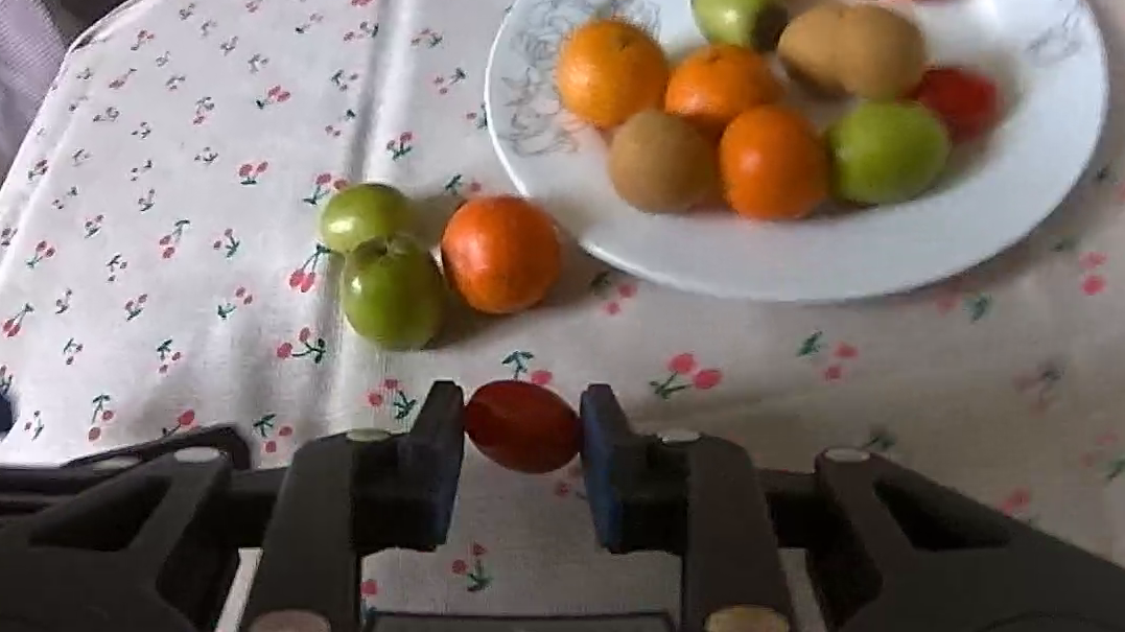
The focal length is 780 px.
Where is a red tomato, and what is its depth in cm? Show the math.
Pixel: (524, 425)
Endpoints: (512, 470), (534, 383)
Size in the image = √((534 - 512)² + (470 - 383)²) = 90 px
True size ≈ 1.6 cm
Depth = focal length · true size / size in the image = 780 · 1.6 / 90 = 13.9 cm
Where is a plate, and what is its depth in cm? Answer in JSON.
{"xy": [1039, 165], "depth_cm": 17.6}
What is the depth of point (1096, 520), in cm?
12.7
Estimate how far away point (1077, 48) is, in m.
0.192
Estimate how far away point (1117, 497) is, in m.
0.128
